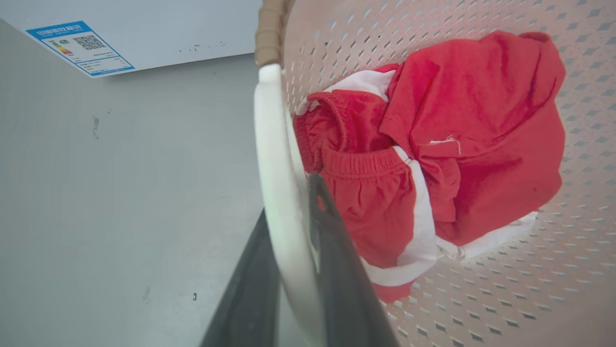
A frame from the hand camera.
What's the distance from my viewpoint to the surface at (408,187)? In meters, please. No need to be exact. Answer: 0.18
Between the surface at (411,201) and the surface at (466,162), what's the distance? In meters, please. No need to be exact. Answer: 0.08
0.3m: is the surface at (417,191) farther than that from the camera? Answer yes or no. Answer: No
